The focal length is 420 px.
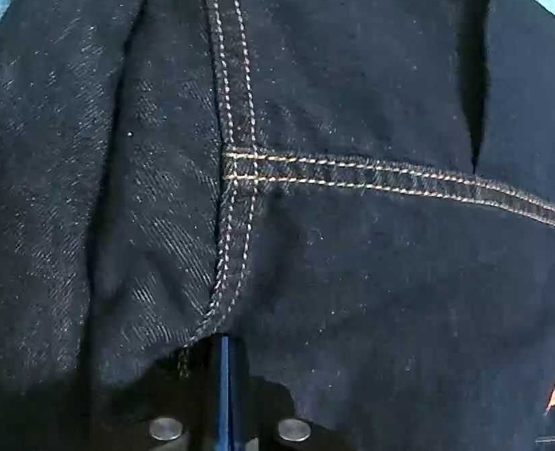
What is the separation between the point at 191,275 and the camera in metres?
0.10

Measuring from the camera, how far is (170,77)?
103 mm

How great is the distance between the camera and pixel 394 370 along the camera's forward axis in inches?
5.22

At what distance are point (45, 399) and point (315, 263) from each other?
83mm

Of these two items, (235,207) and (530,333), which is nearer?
(235,207)

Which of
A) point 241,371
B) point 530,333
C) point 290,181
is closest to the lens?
point 241,371

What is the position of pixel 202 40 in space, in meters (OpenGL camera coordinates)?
(-0.019, 0.051, -0.105)

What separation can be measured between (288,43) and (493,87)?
86 mm

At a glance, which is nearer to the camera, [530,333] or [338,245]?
[338,245]

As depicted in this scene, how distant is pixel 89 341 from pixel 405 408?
0.11m

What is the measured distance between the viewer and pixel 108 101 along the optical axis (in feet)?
0.33

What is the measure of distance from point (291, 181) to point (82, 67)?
65mm

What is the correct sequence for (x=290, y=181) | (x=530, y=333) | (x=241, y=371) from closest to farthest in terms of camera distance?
1. (x=241, y=371)
2. (x=290, y=181)
3. (x=530, y=333)

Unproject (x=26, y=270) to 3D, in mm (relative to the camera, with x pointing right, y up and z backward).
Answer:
(-62, -11, -89)

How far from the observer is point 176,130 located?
4.04 inches

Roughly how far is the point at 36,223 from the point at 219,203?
47 mm

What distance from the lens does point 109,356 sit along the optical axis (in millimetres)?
94

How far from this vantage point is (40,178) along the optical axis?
9.3 cm

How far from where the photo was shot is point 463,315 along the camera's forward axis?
0.14 m

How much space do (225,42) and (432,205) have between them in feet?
0.27

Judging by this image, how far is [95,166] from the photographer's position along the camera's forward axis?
100 mm

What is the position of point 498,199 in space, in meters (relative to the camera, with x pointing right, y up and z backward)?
(0.085, 0.010, -0.143)

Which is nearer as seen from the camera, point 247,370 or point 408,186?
point 247,370
